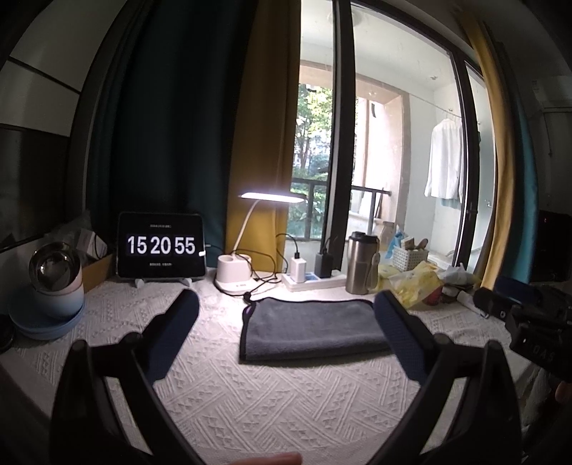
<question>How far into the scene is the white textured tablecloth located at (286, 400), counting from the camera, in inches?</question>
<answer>About 8.7 inches.</answer>
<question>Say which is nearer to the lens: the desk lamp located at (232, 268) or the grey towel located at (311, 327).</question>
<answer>That's the grey towel.</answer>
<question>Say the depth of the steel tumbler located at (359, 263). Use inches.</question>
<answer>I'd estimate 21.6 inches.</answer>
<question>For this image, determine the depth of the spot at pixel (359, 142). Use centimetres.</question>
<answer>Its depth is about 283.9 centimetres.</answer>
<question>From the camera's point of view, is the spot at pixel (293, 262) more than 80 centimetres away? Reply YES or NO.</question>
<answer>NO</answer>
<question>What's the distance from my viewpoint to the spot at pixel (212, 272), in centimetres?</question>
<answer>Somewhere near 61.9 centimetres.</answer>
